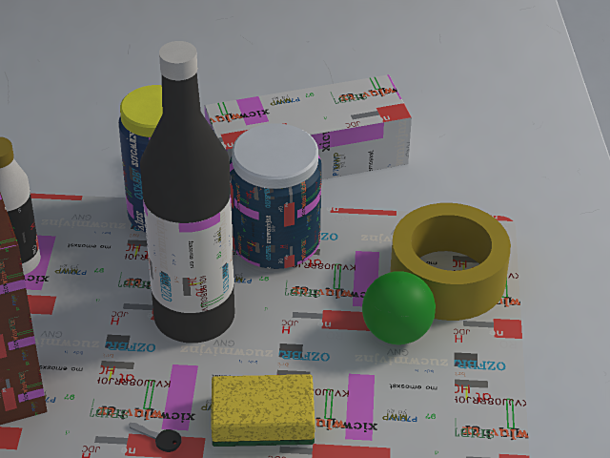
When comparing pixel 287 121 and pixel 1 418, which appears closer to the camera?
pixel 1 418

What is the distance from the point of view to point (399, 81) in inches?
64.89

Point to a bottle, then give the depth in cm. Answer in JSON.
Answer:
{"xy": [187, 209], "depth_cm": 124.5}

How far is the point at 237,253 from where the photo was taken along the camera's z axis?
4.705 feet

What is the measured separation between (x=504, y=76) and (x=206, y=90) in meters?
0.33

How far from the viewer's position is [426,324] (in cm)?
132.8

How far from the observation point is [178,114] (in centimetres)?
120.4

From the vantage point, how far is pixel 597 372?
4.383 feet

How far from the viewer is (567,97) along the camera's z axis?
1.63 meters

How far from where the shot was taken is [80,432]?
1.28 m

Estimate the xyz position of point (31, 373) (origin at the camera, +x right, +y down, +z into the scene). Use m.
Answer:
(-0.232, 0.123, 1.257)

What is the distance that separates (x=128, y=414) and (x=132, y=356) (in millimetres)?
68

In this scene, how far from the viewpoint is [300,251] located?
1.42 meters

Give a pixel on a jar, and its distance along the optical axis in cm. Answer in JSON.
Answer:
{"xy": [275, 196], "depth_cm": 135.8}

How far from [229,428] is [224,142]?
33.4cm

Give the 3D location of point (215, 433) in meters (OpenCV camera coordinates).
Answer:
(-0.076, 0.174, 1.257)

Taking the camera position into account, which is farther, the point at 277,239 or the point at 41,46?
the point at 41,46

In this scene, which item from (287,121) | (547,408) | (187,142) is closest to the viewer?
(187,142)

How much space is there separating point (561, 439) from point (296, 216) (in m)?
0.32
